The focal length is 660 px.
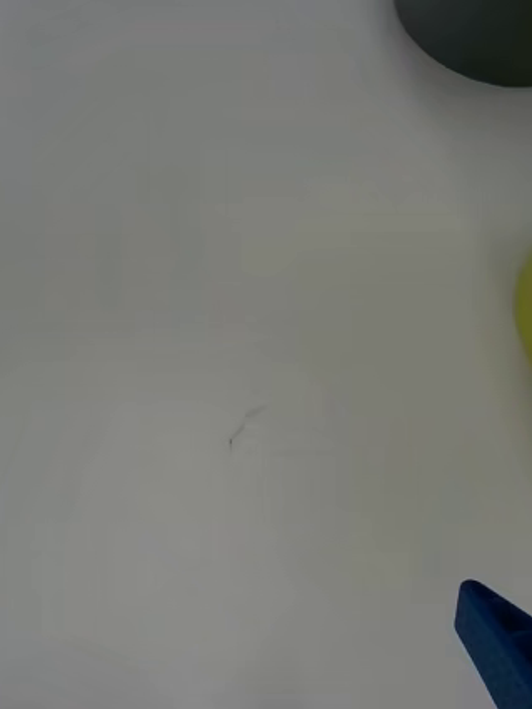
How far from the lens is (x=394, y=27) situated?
540mm

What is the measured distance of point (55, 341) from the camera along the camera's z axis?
0.361 meters

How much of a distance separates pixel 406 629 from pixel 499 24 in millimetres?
407

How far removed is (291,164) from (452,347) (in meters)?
0.161

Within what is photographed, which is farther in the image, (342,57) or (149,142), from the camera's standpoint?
(342,57)

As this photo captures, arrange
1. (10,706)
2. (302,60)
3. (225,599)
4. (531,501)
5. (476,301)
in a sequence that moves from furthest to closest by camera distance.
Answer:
(302,60) > (476,301) > (531,501) > (225,599) > (10,706)

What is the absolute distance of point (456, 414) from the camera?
38.8cm

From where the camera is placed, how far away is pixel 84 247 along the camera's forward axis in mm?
392

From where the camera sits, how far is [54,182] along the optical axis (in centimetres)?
40.8

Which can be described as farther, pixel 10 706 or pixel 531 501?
pixel 531 501

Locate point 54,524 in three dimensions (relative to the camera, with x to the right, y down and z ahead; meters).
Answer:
(-0.105, 0.084, 0.313)

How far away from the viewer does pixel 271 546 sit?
330 millimetres

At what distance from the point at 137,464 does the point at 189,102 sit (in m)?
0.259

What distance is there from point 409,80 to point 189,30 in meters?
0.166

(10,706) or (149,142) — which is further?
(149,142)

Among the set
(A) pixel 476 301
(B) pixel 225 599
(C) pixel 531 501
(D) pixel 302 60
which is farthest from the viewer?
(D) pixel 302 60

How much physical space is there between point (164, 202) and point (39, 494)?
199 millimetres

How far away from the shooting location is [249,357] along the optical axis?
0.380 m

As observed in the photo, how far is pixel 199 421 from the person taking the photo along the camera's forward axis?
35.5 cm

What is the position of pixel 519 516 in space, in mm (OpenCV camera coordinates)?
(140, 90, 367)

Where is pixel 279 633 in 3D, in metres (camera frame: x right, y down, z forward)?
(0.007, 0.136, 0.310)

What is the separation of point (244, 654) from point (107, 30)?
422 mm

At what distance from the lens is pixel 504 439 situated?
388 mm
